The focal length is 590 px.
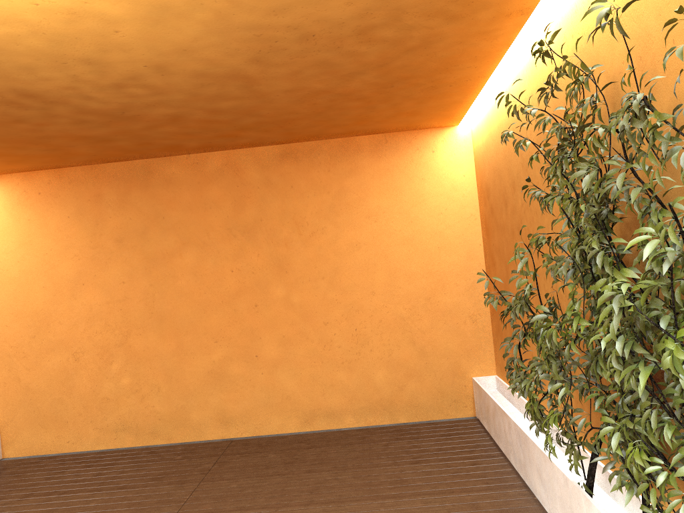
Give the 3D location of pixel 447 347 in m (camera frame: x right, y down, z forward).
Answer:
(1.08, 0.93, 6.10)

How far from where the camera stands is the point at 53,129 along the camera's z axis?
15.8 ft

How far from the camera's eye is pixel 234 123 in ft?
17.0

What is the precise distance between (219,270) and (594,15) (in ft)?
14.4

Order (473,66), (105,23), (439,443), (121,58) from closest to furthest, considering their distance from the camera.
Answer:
(105,23), (121,58), (473,66), (439,443)

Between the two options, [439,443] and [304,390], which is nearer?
[439,443]

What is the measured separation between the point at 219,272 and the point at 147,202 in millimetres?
1068

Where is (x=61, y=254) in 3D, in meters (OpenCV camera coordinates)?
(-2.98, -0.02, 6.28)

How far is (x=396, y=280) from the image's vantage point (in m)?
6.13

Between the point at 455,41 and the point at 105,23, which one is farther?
the point at 455,41

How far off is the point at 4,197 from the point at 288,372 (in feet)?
11.7

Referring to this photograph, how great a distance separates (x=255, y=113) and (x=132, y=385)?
3.22 m

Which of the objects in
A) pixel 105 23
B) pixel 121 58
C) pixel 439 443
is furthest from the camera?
pixel 439 443

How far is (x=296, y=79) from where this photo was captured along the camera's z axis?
13.7 ft

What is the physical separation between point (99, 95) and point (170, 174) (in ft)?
7.13

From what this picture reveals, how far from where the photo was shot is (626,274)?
1.88 meters

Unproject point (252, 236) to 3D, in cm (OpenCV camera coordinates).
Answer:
(-94, -21, 620)

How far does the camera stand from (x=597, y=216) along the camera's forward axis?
7.16 feet

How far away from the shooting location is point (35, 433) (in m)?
6.26

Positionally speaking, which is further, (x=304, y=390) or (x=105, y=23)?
(x=304, y=390)

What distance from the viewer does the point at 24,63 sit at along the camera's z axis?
134 inches

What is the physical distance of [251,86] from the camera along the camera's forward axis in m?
4.22

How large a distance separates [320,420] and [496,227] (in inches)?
105
